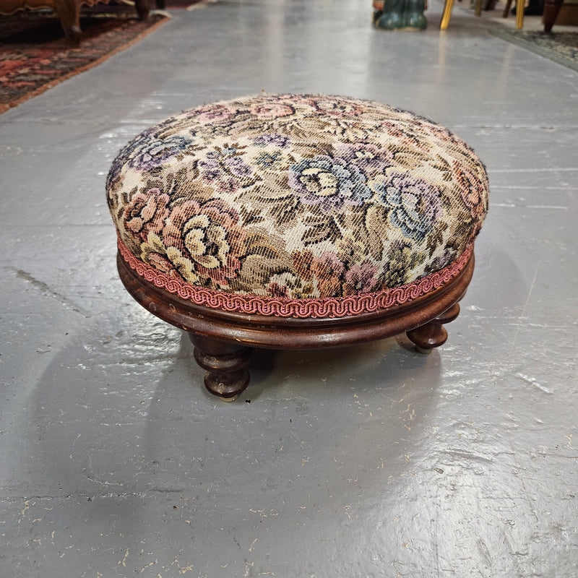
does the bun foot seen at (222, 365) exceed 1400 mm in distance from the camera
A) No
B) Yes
A
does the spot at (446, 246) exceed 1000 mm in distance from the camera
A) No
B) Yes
A
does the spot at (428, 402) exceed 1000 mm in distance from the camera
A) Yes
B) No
B
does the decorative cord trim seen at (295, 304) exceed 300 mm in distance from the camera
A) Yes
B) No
A
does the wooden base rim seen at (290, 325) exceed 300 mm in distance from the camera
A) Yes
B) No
A
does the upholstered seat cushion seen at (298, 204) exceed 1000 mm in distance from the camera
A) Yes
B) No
B
